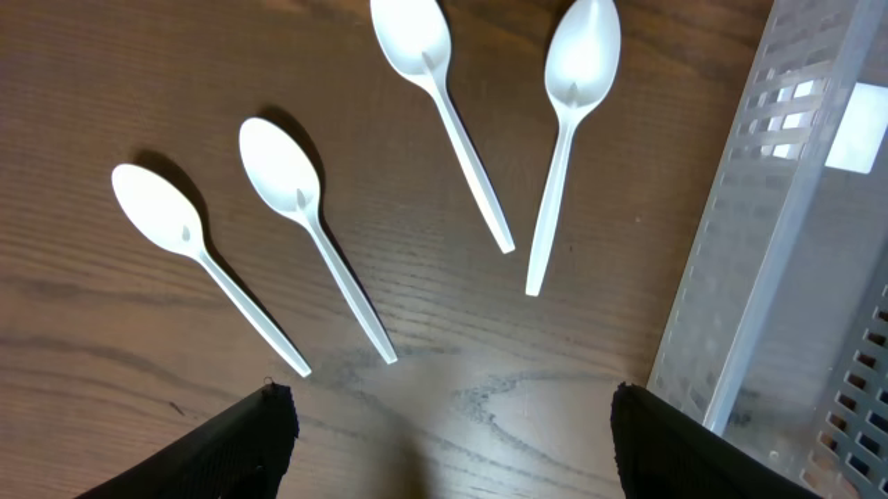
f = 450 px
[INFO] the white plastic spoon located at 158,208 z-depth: 0.27 m.
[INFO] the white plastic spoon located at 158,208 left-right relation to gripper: Left.
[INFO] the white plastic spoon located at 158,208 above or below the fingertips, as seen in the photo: Above.
